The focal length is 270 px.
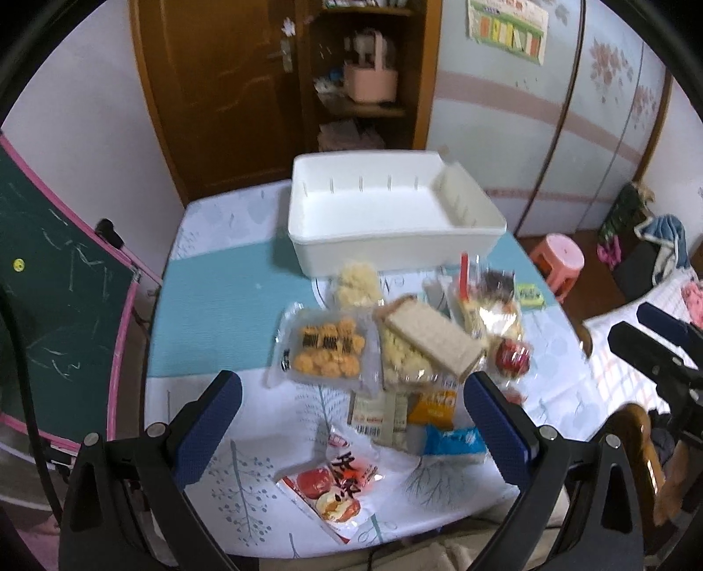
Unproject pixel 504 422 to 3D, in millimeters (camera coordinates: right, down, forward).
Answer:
(51, 41, 72)

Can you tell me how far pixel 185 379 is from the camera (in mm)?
301

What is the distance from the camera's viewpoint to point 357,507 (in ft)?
0.642

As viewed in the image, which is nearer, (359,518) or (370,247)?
(359,518)

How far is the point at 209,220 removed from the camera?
19.27 inches

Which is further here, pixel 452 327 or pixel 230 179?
pixel 230 179

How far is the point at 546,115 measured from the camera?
2.498 feet

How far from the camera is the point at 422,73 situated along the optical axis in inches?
24.76

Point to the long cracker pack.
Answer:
(433, 343)

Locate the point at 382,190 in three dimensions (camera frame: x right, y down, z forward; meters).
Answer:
(0.069, -0.224, 0.529)

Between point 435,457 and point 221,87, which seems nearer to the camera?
point 435,457

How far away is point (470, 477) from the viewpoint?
0.233m

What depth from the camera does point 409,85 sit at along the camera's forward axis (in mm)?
732

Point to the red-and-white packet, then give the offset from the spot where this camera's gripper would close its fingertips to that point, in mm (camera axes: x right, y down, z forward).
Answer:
(334, 483), offset (-13, 132, 71)

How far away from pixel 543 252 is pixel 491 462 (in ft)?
3.786

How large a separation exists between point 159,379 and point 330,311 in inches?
10.31

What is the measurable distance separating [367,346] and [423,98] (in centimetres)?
87.1

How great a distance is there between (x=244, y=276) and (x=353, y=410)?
26.0 centimetres

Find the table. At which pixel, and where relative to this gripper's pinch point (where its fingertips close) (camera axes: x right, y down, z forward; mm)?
(211, 308), offset (-205, -20, 236)

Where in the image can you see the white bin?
(391, 229)

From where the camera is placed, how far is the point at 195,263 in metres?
0.418
